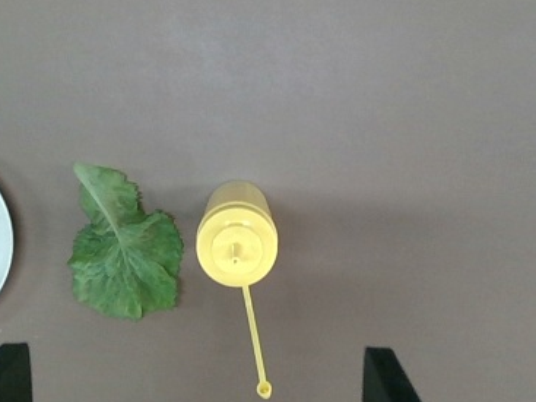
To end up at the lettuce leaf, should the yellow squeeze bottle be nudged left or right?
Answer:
left
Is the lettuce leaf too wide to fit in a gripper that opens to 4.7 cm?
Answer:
yes
